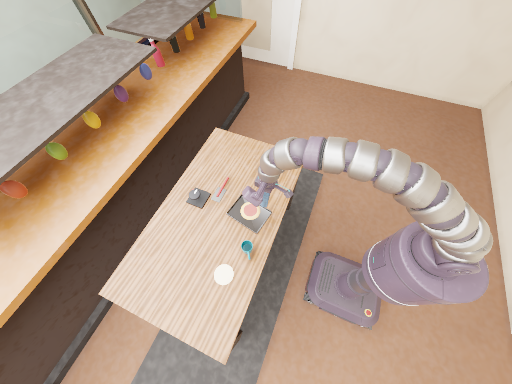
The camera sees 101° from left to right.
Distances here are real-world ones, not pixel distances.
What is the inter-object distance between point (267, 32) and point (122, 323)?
374.7 centimetres

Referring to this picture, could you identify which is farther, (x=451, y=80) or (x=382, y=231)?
(x=451, y=80)

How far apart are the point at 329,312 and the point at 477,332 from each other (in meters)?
1.14

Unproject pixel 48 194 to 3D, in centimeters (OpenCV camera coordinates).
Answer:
(-118.5, 1.4, 120.9)

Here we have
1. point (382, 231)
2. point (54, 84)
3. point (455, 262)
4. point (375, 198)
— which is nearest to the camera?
point (455, 262)

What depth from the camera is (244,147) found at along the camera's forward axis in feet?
4.87

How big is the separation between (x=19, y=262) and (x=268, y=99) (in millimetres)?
2842

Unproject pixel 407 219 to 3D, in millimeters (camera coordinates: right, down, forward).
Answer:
(1463, 266, 2044)

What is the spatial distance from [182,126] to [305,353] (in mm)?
2074

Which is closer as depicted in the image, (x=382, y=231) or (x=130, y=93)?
(x=130, y=93)

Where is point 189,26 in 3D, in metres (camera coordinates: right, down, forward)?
(-0.576, -1.432, 1.832)

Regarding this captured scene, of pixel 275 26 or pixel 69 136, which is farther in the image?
pixel 275 26

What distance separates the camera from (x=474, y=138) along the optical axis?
2.53 metres

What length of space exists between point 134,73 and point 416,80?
333.4 cm

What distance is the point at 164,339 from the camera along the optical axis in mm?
1588

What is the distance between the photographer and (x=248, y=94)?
2.90 m

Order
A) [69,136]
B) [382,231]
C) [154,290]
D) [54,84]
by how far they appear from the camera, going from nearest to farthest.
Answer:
[154,290]
[54,84]
[69,136]
[382,231]

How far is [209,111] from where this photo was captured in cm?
223.3

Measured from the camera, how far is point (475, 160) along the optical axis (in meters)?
2.37

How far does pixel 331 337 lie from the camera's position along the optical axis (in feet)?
5.23

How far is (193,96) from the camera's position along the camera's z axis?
1.65 meters

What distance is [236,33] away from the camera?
2066 millimetres

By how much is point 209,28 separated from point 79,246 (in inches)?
87.90
